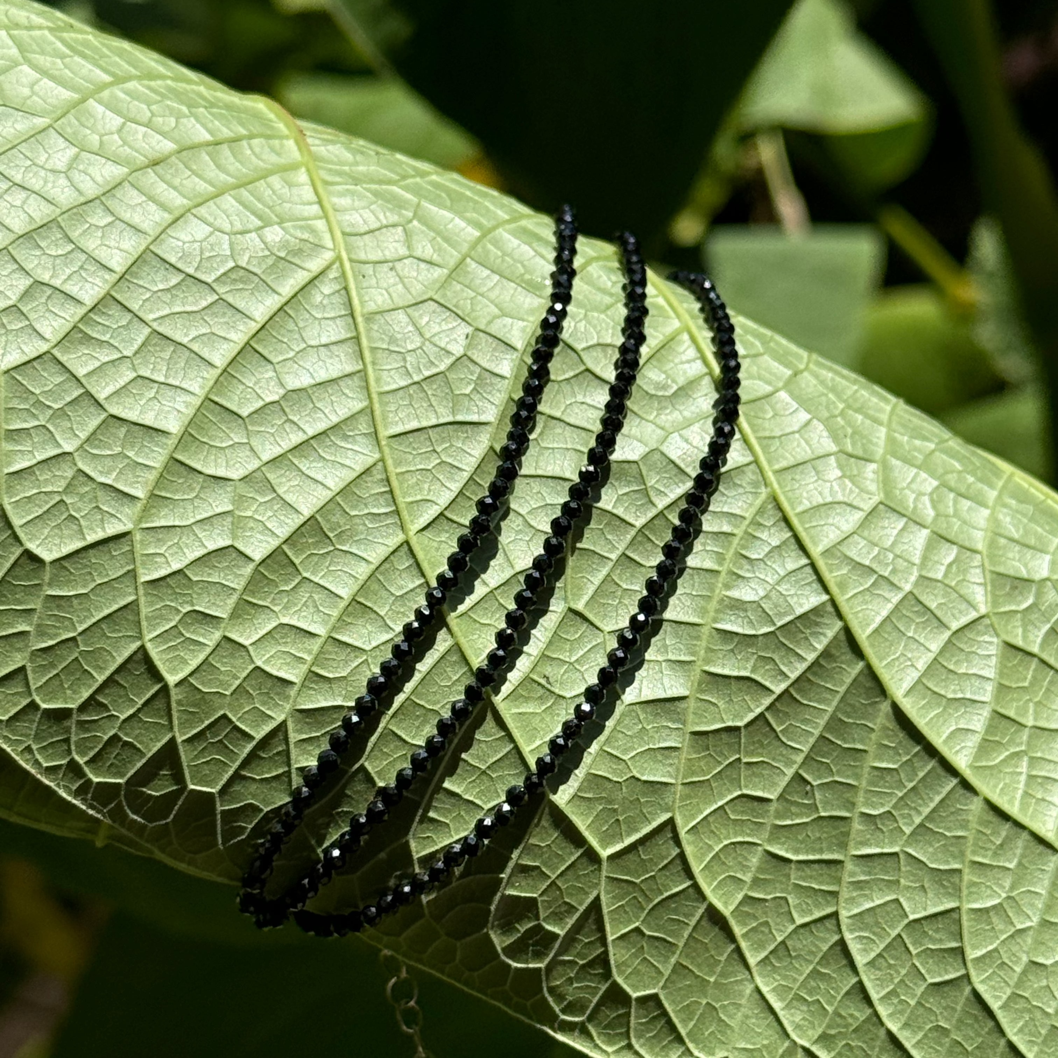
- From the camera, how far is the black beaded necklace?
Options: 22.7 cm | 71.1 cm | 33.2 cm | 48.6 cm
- 22.7 cm
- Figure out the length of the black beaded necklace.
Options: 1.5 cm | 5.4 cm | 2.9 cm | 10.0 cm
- 10.0 cm
